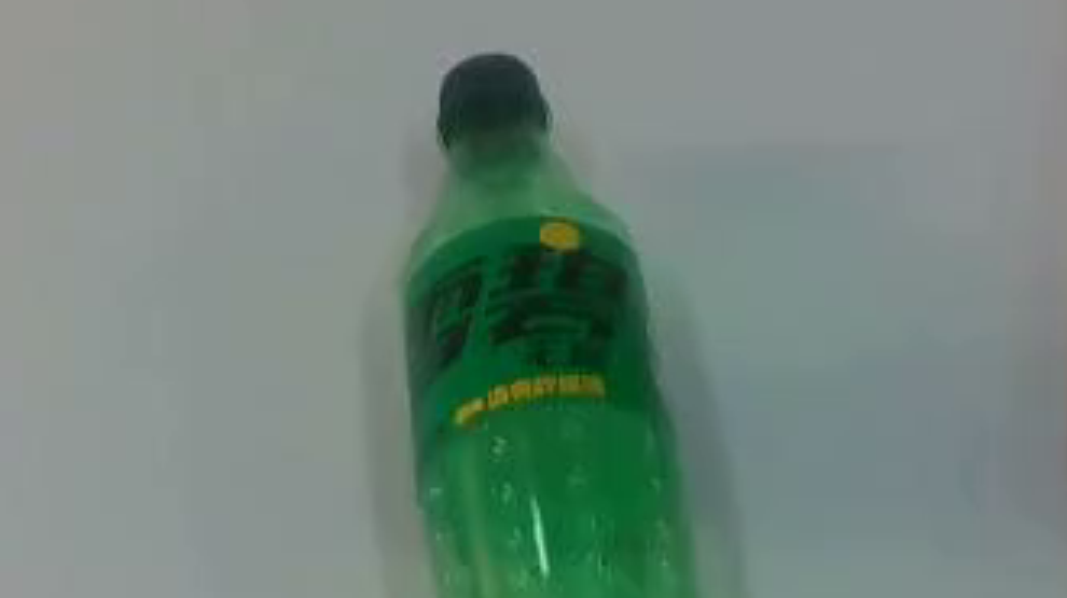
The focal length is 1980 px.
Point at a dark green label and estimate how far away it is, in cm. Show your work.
Position in the image: (531, 321)
Opposite edges: (408, 348), (642, 298)
Apparent span = √((642 - 408)² + (348 - 298)²) = 239 px
Actual span ≈ 5.7 cm
Distance from the camera = focal length · actual span / apparent span = 1980 · 5.7 / 239 = 47.2 cm
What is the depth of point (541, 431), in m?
0.440
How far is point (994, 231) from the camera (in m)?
0.548
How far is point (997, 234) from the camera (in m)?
0.547
